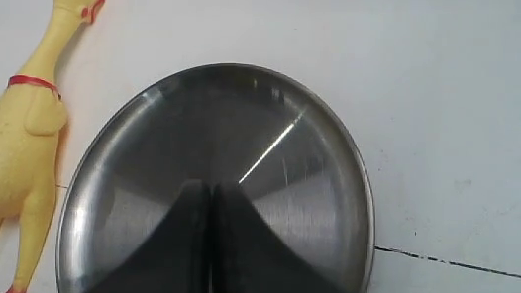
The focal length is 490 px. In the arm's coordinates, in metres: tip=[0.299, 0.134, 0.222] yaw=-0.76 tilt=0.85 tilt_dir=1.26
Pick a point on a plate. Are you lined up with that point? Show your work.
Plate: pixel (283, 136)
Spot straight below the gripper: (358, 282)
Error right in the image ~ -0.047 m
Error up in the image ~ 0.109 m
Image right, in the arm's axes = (cos(yaw), sin(yaw)) = (cos(-0.76), sin(-0.76)) = (0.725, -0.689)
Image up, in the arm's axes = (-sin(yaw), cos(yaw)) = (0.689, 0.725)
Move = error right * image right + error up * image up = -0.047 * (0.725, -0.689) + 0.109 * (0.689, 0.725) = (0.041, 0.111) m
Target = tip + move = (0.299, 0.134) + (0.041, 0.111) = (0.340, 0.245) m
Length of the move = sqrt(0.041**2 + 0.111**2) = 0.118 m
Lined up (within 0.02 m)? 0.118 >= 0.02, so no
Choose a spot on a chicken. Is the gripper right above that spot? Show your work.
Chicken: pixel (17, 145)
Spot straight below the gripper: (358, 282)
Error right in the image ~ -0.277 m
Error up in the image ~ 0.116 m
Image right, in the arm's axes = (cos(yaw), sin(yaw)) = (cos(-0.76), sin(-0.76)) = (0.725, -0.689)
Image up, in the arm's axes = (-sin(yaw), cos(yaw)) = (0.689, 0.725)
Move = error right * image right + error up * image up = -0.277 * (0.725, -0.689) + 0.116 * (0.689, 0.725) = (-0.121, 0.275) m
Target = tip + move = (0.299, 0.134) + (-0.121, 0.275) = (0.178, 0.409) m
Length of the move = sqrt((-0.121)**2 + 0.275**2) = 0.300 m
Lined up (within 0.02 m)? 0.300 >= 0.02, so no
